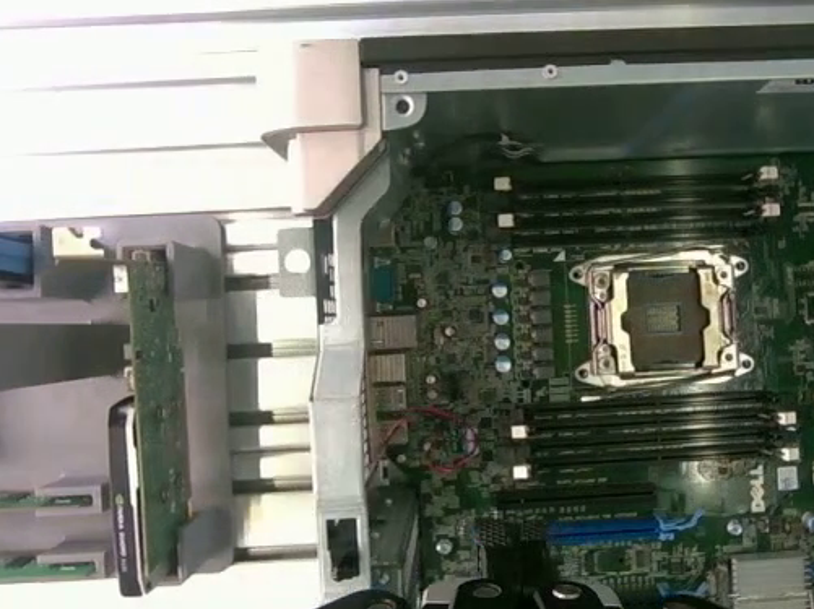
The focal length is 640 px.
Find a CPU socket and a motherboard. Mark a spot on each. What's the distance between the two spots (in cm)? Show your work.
CPU socket: pixel (663, 310), depth: about 36.1 cm
Motherboard: pixel (605, 338), depth: about 35.6 cm
Difference in the image plane: about 3.7 cm
Depth difference = 36.1 - 35.6 = 0.5 cm
Straight-line distance = sqrt(difference in the image plane^2 + depth difference^2) = sqrt(3.7^2 + 0.5^2) = 3.7 cm
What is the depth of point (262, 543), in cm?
37.3
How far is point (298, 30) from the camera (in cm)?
38.1
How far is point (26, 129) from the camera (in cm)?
37.6
